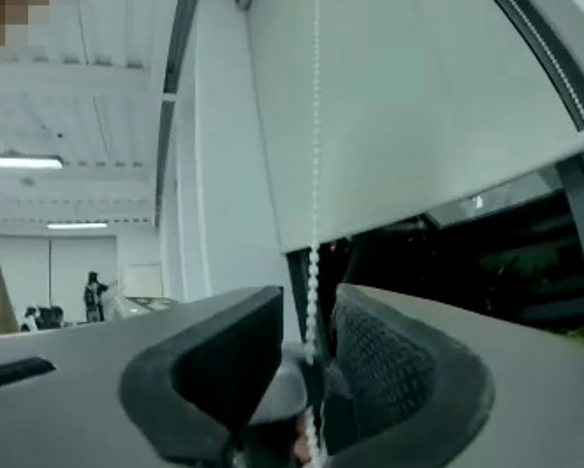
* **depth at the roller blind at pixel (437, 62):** 309 millimeters
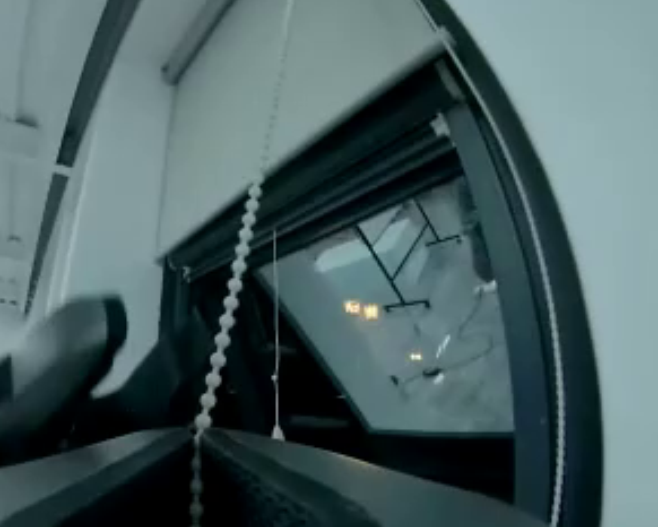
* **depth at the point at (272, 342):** 936 millimeters
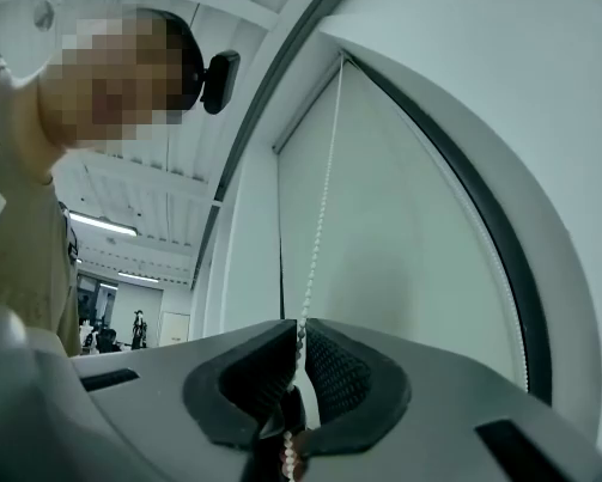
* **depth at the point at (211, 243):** 2596 millimeters
